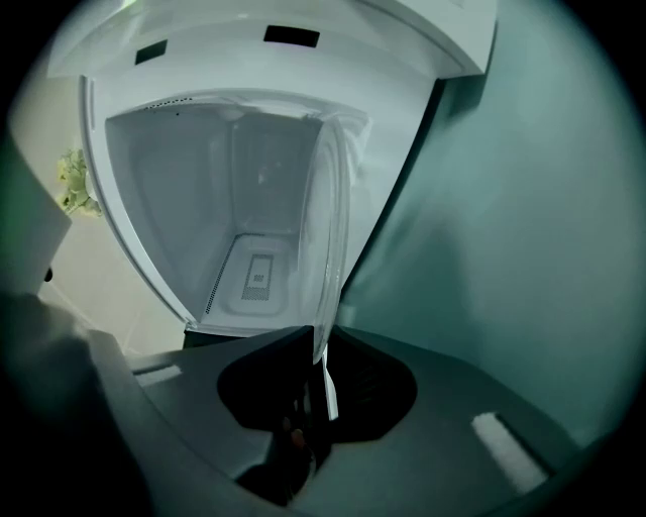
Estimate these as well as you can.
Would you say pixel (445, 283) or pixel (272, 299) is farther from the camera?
pixel (272, 299)
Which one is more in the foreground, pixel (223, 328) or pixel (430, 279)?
pixel (430, 279)
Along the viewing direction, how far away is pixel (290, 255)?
approximately 37.0 centimeters
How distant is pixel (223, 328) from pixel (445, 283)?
approximately 29.1 centimeters
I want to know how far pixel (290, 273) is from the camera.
approximately 33.2 centimeters
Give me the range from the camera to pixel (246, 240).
approximately 37.1 centimeters
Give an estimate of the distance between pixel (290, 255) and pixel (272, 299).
approximately 12.2 centimeters
